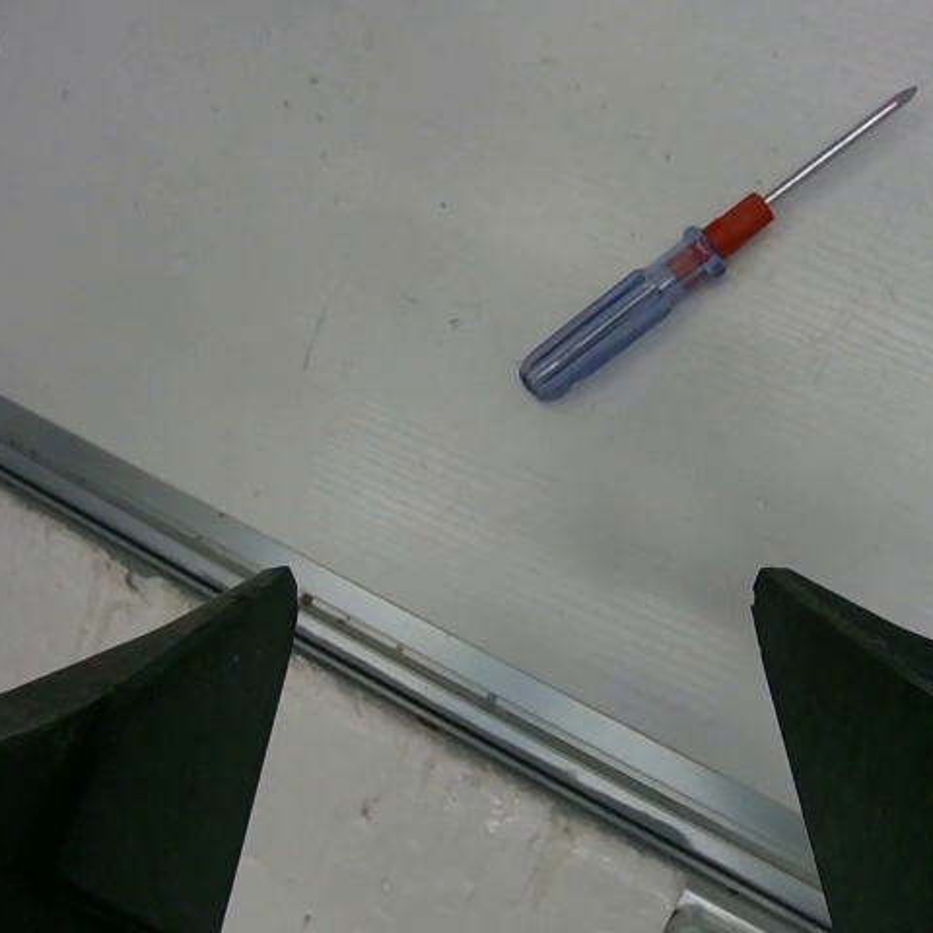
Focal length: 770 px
> Does the right side of the frame lie nearer to the thin shaft than the left side does?
yes
> If the wrist turned the camera away from the thin shaft, would it be turning right or left?
left
